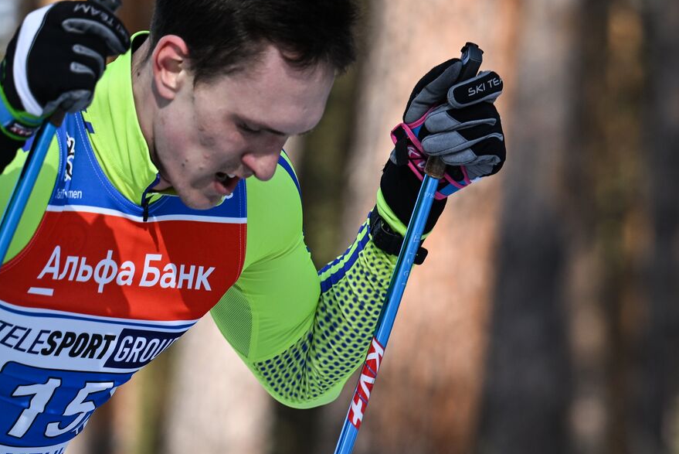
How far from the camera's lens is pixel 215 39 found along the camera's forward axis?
522 centimetres

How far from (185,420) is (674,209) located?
1409 cm

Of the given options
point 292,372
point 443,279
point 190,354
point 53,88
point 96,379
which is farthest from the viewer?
point 190,354

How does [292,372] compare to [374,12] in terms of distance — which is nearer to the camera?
[292,372]

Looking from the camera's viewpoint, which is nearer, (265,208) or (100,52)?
(100,52)

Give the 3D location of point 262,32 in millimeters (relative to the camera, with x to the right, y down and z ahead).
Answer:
(-154, -387, 5141)

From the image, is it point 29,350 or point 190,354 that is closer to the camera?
point 29,350

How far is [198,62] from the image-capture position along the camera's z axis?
17.4 feet

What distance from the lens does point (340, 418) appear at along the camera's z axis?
1378 cm

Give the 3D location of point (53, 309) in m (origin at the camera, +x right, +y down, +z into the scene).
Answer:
(-0.60, 0.17, 5.38)

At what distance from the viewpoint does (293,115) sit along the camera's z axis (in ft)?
17.3

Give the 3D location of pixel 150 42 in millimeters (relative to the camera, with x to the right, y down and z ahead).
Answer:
(-414, -404, 5660)

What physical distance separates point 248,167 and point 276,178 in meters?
0.83

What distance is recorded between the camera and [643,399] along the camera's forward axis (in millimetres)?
30246

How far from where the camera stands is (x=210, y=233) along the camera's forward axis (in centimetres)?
584

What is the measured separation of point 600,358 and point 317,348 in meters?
27.7

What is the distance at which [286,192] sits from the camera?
6.23 meters

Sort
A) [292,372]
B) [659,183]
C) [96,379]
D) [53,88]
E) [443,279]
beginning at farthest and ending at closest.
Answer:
[659,183] → [443,279] → [292,372] → [96,379] → [53,88]

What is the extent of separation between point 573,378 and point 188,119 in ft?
94.0

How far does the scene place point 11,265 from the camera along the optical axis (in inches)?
207

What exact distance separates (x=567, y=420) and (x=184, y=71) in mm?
29964

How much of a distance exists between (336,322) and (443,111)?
89 cm

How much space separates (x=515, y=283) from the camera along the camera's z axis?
20.3m
